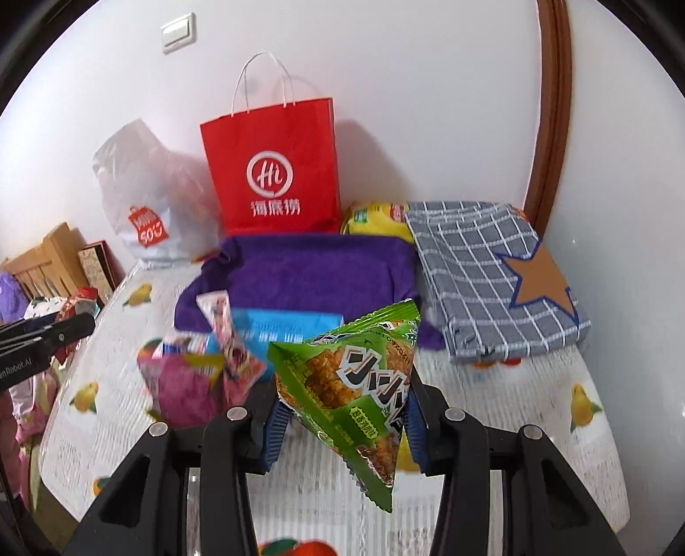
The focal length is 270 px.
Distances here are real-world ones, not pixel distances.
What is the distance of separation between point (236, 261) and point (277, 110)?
282 millimetres

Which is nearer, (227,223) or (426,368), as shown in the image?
(426,368)

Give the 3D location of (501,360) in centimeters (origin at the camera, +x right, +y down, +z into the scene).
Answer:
(20.9, 10.7, 30.0)

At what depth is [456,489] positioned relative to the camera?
0.042 meters

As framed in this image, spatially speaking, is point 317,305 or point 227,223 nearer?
point 317,305

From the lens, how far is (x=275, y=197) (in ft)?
1.501

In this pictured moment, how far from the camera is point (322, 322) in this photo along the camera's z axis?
0.966 feet

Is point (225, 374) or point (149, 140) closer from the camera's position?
point (225, 374)

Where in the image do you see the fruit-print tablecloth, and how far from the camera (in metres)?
(493, 412), 0.247 metres

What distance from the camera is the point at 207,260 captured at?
42.8cm

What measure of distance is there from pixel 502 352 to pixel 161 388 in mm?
382

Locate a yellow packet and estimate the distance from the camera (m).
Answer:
(371, 220), 0.503 m

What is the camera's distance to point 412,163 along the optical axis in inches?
20.68

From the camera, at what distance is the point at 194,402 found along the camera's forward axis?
0.663 feet

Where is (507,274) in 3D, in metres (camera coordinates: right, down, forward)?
(0.278, -0.009, 0.396)

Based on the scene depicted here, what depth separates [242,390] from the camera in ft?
0.760

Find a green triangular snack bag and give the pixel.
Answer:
[353, 381]

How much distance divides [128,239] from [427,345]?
2.041 feet

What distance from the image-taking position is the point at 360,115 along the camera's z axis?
0.468m

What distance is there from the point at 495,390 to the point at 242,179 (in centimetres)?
50.7
